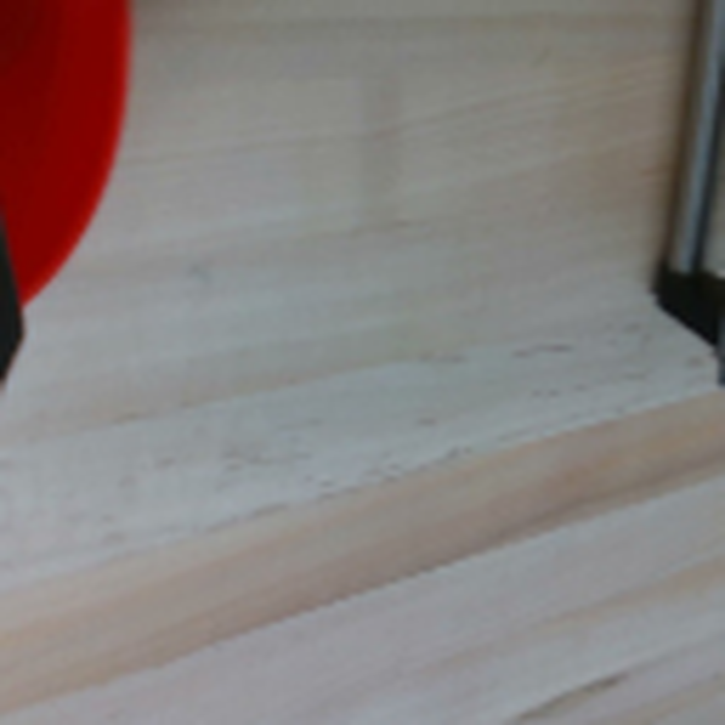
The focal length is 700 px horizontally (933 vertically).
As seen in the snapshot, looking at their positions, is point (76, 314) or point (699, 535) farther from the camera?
point (699, 535)

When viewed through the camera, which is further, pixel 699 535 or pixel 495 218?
pixel 699 535

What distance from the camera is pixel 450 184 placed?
23.2cm

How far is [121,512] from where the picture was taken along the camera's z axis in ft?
0.74

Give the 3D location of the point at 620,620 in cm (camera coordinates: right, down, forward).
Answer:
(12.2, 9.2, 33.5)

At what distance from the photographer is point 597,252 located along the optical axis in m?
0.26

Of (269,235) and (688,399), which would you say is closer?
(269,235)

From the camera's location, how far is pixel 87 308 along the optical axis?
0.20 meters

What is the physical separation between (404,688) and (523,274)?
0.458 ft

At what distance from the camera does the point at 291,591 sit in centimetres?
25.9

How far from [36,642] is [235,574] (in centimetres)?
6.4

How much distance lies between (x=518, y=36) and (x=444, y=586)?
16.0cm

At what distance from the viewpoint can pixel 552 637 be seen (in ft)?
1.05

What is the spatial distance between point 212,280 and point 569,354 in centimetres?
14.0

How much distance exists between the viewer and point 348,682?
0.28 metres

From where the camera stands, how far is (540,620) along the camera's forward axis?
0.31 m

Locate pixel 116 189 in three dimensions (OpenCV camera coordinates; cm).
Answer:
(-6.9, -3.6, 19.6)

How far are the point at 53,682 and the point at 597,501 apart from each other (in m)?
0.22

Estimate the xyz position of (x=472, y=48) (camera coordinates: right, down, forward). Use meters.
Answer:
(0.034, -0.073, 0.221)

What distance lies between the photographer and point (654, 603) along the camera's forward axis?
0.34 m

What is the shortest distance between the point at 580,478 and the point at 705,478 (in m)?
0.07
